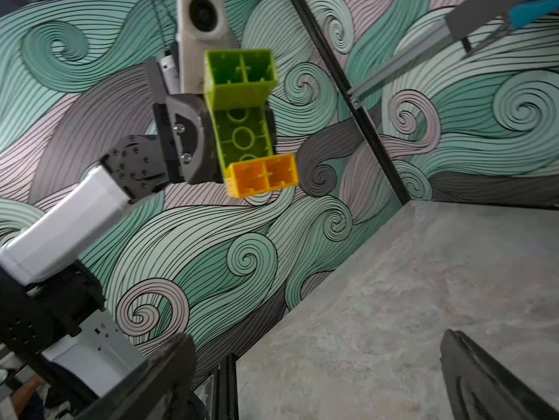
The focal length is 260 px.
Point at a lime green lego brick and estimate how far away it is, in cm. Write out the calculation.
Position in the image: (230, 80)
Edge pixels: (205, 81), (277, 77)
Apparent size = √((277 - 205)² + (81 - 77)²) = 72 px
Physical size ≈ 3.3 cm
Depth = focal length · physical size / apparent size = 260 · 3.3 / 72 = 11.9 cm
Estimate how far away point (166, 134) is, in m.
0.22
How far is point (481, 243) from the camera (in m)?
0.50
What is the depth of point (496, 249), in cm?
47.1
